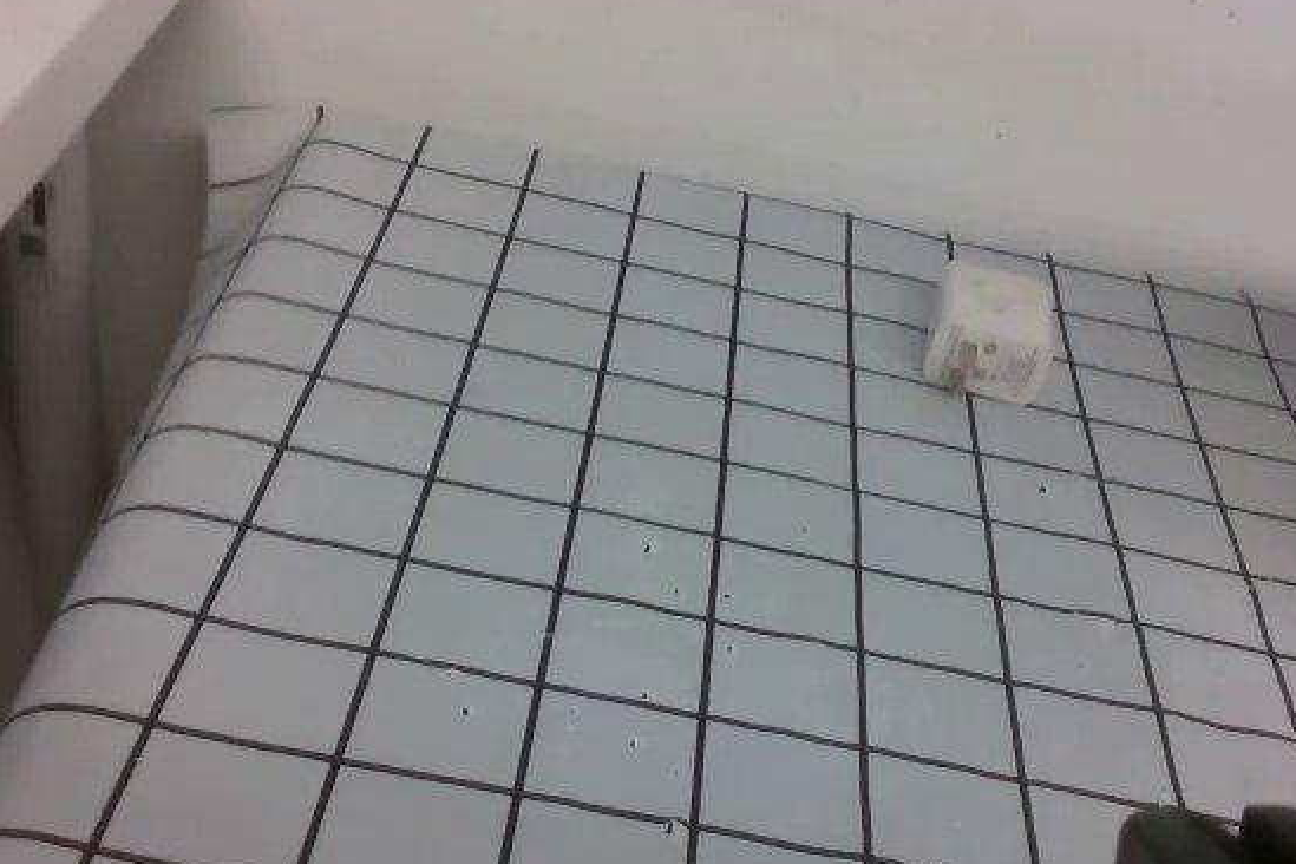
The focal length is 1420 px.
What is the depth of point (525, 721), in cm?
38.7
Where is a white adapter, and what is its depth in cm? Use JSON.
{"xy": [990, 345], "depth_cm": 55.2}
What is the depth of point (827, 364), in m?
0.56
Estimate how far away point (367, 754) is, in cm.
36.8
